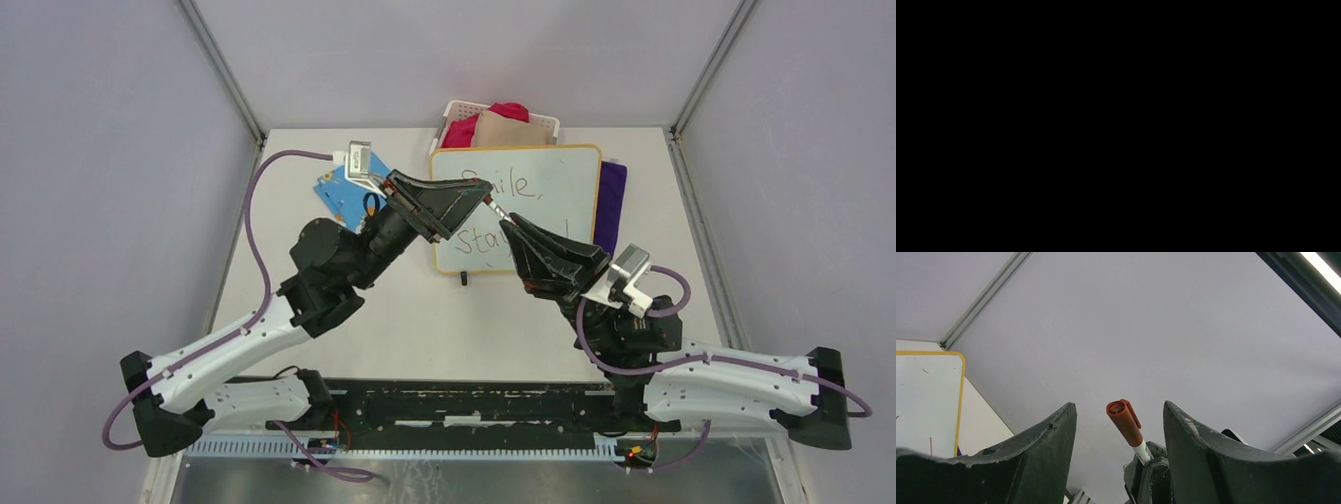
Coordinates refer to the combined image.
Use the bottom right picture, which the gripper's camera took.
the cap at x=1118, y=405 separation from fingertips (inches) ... 0.8
